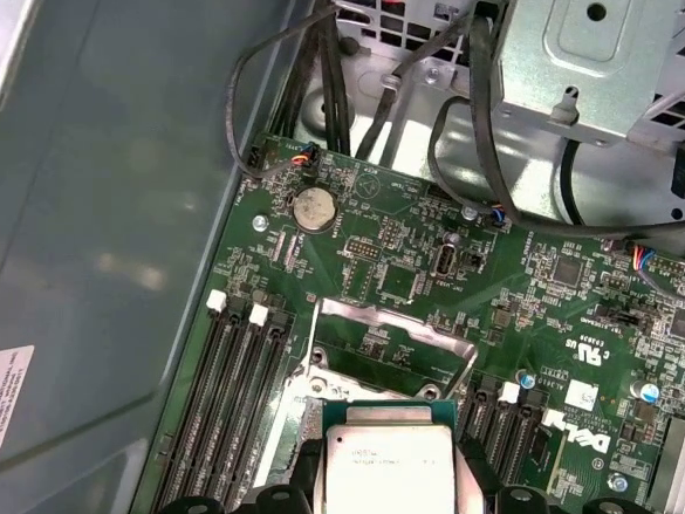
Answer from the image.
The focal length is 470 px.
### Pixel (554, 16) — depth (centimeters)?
About 14.0 cm.

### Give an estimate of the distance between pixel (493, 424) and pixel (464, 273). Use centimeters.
Around 7.0 cm, point to point.

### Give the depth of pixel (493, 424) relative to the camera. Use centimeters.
Estimated at 20.8 cm.

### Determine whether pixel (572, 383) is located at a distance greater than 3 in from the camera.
yes

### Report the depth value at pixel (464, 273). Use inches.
Approximately 8.6 in.

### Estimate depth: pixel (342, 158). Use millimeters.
Its depth is about 226 mm.

